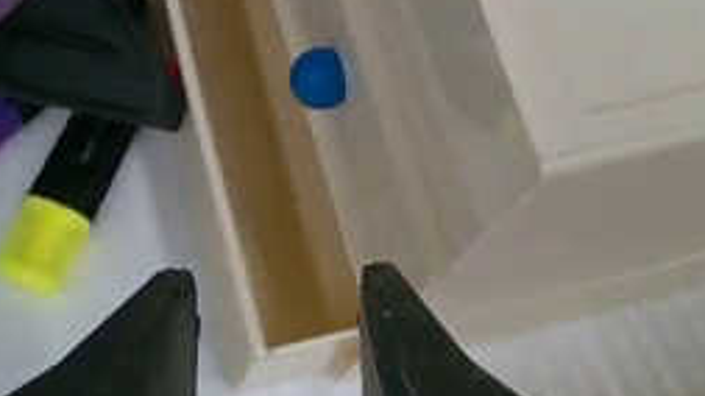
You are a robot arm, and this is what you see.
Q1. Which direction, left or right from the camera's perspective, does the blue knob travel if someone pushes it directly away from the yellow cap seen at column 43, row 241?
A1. right

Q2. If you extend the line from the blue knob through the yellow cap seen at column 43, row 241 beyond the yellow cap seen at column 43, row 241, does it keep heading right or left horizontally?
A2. left

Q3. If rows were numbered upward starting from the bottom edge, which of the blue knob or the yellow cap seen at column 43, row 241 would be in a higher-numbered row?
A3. the blue knob

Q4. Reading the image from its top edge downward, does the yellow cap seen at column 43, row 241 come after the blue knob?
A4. yes

